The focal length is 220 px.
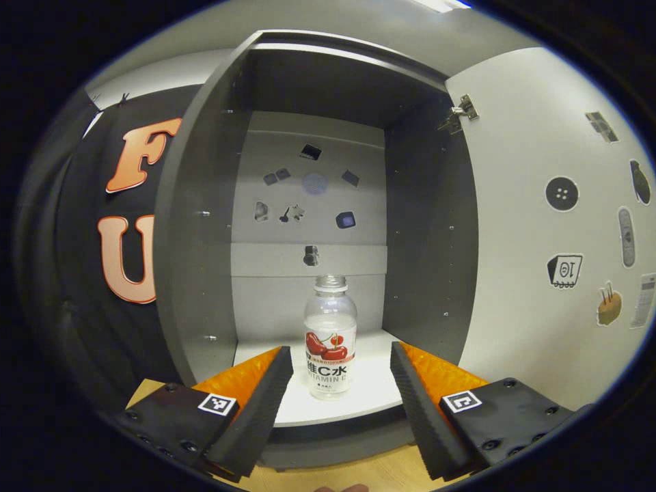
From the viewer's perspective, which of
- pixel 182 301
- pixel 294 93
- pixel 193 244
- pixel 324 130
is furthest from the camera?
pixel 324 130

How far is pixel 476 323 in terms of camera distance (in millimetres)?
243

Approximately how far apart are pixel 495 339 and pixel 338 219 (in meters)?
0.40

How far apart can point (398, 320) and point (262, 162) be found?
19.92 inches

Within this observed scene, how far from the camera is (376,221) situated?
51.0cm

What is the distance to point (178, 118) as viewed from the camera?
53.5 centimetres

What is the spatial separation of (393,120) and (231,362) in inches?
27.56

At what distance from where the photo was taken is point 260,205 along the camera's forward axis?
44.1 centimetres

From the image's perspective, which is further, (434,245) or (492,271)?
(434,245)

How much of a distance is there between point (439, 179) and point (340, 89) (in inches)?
10.86

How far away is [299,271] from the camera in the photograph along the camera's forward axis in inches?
17.66

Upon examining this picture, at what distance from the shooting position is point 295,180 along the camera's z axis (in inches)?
18.32

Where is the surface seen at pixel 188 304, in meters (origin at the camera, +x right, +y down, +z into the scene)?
(-0.129, 0.060, 0.164)

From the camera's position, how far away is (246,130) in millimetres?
416

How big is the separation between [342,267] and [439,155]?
13.03 inches

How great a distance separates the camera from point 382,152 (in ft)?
1.72

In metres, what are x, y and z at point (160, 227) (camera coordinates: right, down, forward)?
(-0.123, -0.016, 0.126)

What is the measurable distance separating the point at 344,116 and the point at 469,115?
328mm

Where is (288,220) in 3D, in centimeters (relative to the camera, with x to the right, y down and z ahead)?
(-8.3, -6.2, 45.5)

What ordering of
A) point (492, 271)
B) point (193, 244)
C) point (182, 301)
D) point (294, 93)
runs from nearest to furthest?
point (182, 301), point (193, 244), point (492, 271), point (294, 93)

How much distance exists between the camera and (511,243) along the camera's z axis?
7.97 inches

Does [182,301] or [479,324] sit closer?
[182,301]

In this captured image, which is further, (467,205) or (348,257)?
(348,257)
